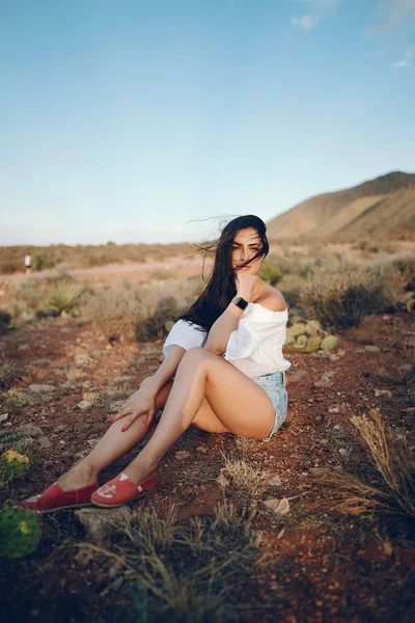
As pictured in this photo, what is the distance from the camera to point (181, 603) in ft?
4.61

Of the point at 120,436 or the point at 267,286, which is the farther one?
the point at 267,286

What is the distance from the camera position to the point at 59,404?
383cm

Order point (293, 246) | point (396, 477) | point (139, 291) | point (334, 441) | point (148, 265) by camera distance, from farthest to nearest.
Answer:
point (293, 246), point (148, 265), point (139, 291), point (334, 441), point (396, 477)

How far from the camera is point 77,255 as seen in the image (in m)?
24.2

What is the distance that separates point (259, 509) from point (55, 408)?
2353 mm

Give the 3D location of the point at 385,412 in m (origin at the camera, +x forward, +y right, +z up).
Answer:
(3.08, 1.38, -0.78)

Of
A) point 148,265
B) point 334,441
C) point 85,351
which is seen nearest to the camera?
point 334,441

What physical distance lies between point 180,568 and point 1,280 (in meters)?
14.7

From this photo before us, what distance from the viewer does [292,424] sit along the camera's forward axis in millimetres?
3092

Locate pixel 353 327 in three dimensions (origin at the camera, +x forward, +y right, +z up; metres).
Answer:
(5.64, 2.07, -0.23)

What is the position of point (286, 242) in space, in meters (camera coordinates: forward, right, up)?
(31.91, 6.37, 5.54)

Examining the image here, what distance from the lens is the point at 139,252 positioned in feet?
87.8

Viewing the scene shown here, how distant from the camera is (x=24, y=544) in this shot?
5.83ft

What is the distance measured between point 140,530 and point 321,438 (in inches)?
59.0

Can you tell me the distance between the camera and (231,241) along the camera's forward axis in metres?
2.87

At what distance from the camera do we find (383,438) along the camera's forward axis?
2.23 m

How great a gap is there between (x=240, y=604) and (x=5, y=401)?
126 inches

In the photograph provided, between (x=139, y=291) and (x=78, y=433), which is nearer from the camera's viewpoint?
(x=78, y=433)

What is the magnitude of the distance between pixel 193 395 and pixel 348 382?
2.07 m

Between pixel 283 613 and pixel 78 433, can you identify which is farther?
pixel 78 433

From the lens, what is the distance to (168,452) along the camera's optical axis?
2.84 metres

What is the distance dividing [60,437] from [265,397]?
1697mm
